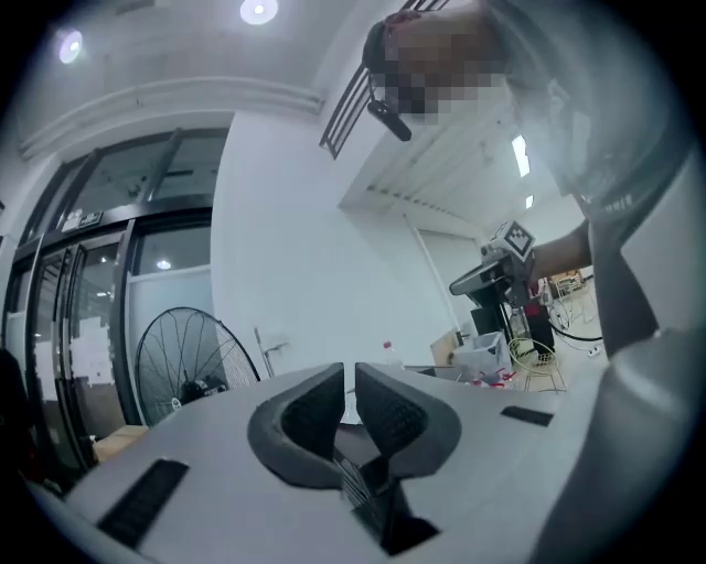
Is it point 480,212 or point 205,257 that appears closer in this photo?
point 205,257

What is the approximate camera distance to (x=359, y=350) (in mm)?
1186

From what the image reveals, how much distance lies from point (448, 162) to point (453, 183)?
52.9 cm

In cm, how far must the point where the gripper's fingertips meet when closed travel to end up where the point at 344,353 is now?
111.6

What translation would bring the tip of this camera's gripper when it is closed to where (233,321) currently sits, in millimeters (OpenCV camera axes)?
(-706, 176, 743)

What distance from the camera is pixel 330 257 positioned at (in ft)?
4.461

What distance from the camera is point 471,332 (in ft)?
7.592

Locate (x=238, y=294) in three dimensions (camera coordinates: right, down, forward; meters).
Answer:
(-0.699, 0.076, 0.921)

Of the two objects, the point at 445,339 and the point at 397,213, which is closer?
the point at 445,339

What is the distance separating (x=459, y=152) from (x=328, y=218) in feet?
5.914

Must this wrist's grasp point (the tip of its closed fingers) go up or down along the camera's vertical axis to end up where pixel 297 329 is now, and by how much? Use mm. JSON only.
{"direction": "down", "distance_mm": 256}

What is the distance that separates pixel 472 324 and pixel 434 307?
130.7cm

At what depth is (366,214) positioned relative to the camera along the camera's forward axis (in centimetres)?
181.5

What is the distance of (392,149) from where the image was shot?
1136mm

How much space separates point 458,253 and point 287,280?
3.357 metres

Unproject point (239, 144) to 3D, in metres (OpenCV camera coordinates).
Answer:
(-1.229, -1.528, 1.313)

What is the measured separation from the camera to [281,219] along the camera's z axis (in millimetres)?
1257

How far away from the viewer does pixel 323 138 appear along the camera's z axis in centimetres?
188.9

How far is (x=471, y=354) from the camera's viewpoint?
1399mm

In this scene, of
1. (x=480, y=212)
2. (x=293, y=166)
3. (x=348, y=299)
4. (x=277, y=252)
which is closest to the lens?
(x=277, y=252)

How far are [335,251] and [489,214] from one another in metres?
4.315

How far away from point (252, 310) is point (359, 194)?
141.0cm

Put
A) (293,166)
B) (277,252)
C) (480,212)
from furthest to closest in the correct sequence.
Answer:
(480,212) → (293,166) → (277,252)

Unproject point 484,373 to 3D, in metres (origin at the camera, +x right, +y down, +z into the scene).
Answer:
(1.310, 0.901, 1.248)

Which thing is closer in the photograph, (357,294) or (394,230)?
(357,294)

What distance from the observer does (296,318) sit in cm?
105.5

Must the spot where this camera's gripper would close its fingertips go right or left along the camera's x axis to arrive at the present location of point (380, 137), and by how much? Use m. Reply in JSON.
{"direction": "right", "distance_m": 0.212}
